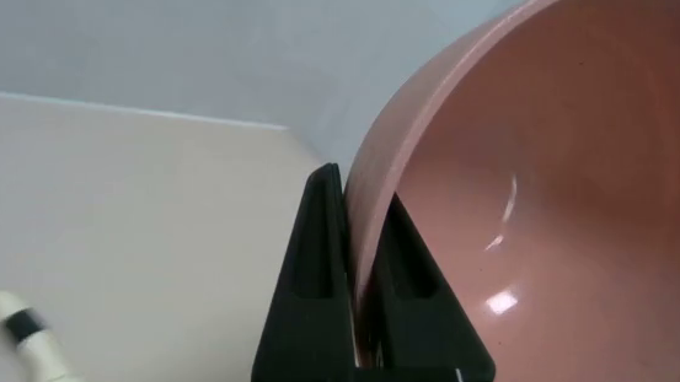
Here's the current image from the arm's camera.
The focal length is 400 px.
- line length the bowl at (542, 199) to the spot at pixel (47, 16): 641 mm.
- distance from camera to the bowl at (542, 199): 177 mm.
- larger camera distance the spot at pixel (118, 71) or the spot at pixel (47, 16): The spot at pixel (118, 71).
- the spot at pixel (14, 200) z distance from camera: 416 mm.
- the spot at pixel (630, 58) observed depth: 140 mm.
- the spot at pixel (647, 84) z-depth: 147 mm.
